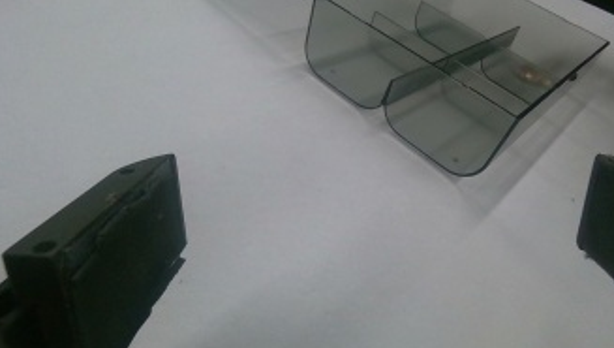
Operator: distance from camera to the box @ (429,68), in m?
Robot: 0.180
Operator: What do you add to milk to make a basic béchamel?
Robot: A roux of butter and flour.
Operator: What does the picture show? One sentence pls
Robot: An open dark gripper over a white surface, with a tinted clear plastic compartment tray beyond it.
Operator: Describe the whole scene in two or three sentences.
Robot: A see-through grey plastic tray with dividers sits on a plain white surface, with a small gold-coloured item near its back. Two dark gripper fingers come in from the left and right edges, open with nothing between them. The lighting is dim and the image is a bit grainy.
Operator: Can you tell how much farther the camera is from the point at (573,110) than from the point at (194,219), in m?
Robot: 0.127
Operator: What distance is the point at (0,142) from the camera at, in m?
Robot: 0.156
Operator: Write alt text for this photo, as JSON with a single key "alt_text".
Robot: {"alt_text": "A smoky transparent divided tray on a white surface, with dark gripper fingers at the left and right edges"}
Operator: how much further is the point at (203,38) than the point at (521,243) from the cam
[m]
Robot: 0.065
